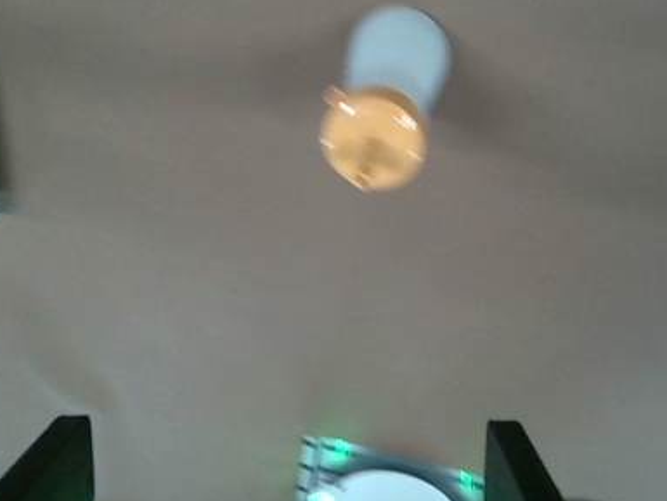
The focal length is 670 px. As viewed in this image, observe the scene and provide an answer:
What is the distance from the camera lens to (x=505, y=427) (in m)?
0.14

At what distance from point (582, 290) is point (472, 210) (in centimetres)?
11.8

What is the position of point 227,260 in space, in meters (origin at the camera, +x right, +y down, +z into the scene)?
(-0.098, 0.009, 0.625)

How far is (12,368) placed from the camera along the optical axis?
0.78 metres

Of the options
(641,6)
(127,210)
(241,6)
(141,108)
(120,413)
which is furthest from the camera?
(120,413)

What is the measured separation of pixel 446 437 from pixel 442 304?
0.17m

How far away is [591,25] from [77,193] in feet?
1.51

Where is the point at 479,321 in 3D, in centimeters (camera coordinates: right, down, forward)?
(12.9, 6.2, 60.3)

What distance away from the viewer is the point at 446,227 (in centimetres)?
55.6

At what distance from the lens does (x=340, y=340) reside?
651 millimetres

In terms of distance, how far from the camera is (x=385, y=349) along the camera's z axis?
644 mm

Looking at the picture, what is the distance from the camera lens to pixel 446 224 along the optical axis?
0.55m

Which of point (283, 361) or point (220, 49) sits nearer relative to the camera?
point (220, 49)

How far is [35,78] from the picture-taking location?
0.56 m

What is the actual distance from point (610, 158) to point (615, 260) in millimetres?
92

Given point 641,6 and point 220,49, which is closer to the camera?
point 641,6

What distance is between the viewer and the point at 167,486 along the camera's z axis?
83.9 centimetres

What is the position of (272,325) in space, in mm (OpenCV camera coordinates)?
(-58, 71, 657)

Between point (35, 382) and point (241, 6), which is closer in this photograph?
point (241, 6)

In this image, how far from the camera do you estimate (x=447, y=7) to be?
455 mm

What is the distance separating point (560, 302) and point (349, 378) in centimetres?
22.1

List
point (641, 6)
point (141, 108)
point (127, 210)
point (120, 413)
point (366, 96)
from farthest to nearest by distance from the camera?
point (120, 413) → point (127, 210) → point (141, 108) → point (641, 6) → point (366, 96)

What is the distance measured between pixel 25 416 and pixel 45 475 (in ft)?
2.55
